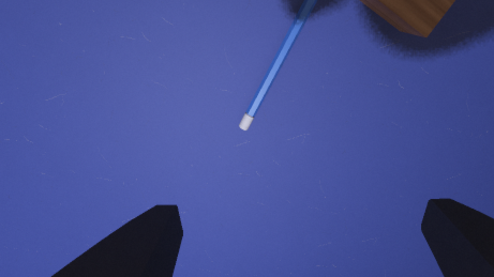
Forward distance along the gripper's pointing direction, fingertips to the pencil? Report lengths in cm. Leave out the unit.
18.9
